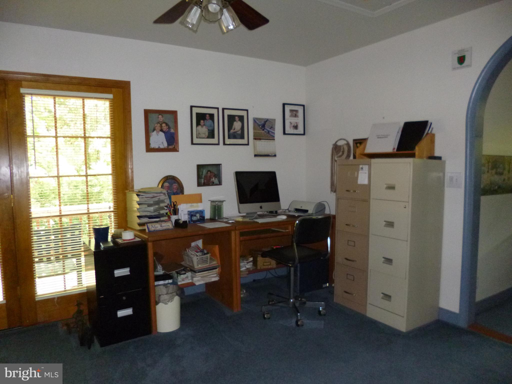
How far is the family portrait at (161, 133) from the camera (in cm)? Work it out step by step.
Edges: (160, 109), (160, 152)
Actual size ~ 38.6 cm
Size in pixels = 152 - 109 = 43 px
Focal length ~ 350 px
Distance from the camera = focal length * actual size / size in pixels = 350 * 38.6 / 43 = 314.2 cm
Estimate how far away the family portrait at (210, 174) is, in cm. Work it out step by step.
Edges: (196, 175), (221, 175)
Actual size ~ 25.3 cm
Size in pixels = 221 - 196 = 25 px
Distance from the camera = focal length * actual size / size in pixels = 350 * 25.3 / 25 = 354.2 cm
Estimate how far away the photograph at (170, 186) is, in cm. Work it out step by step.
Edges: (157, 185), (183, 185)
Actual size ~ 24.4 cm
Size in pixels = 183 - 157 = 26 px
Distance from the camera = focal length * actual size / size in pixels = 350 * 24.4 / 26 = 328.5 cm
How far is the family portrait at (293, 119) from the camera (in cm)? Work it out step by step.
Edges: (293, 103), (293, 135)
Actual size ~ 36.5 cm
Size in pixels = 135 - 103 = 32 px
Distance from the camera = focal length * actual size / size in pixels = 350 * 36.5 / 32 = 399.2 cm
